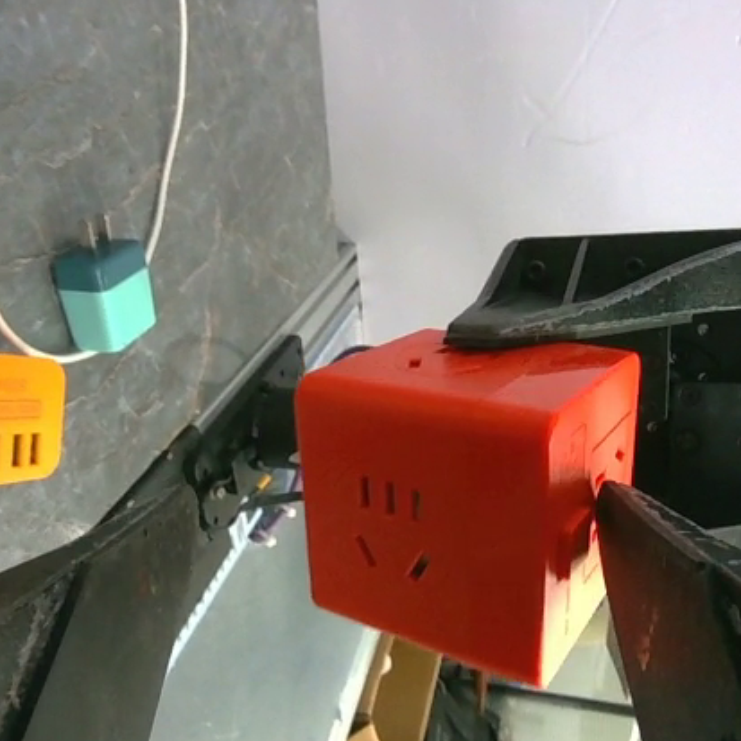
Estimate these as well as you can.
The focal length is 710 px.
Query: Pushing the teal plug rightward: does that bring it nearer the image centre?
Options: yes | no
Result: yes
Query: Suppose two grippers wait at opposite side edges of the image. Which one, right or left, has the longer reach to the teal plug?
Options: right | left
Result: right
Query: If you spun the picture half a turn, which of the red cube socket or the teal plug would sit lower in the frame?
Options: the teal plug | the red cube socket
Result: the teal plug
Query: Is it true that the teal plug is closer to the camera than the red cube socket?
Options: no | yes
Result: no
